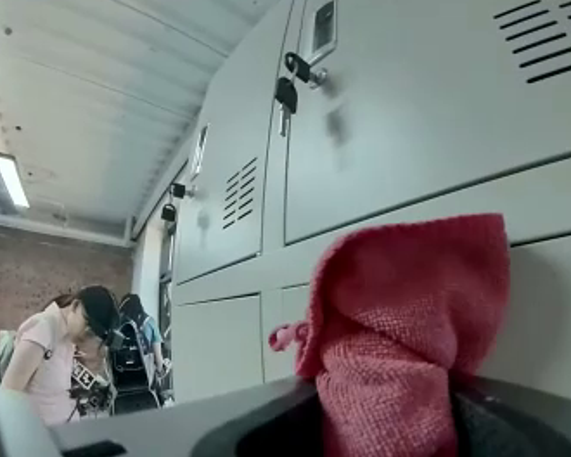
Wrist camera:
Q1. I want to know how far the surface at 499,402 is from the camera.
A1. Its depth is about 4.8 cm.

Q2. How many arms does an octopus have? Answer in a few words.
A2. Eight arms

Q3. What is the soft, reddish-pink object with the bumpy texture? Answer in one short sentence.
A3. It is a cloth or small towel.

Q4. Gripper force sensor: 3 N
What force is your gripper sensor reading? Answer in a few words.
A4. 3 N

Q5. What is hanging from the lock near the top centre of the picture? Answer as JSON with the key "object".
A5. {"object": "key"}

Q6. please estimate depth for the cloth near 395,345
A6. Roughly 7.3 cm.

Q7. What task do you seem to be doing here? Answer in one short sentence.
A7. I seem to be holding a cloth to wipe the lockers.

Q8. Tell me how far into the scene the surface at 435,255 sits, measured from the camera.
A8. The camera is 7.9 cm from the surface at 435,255.

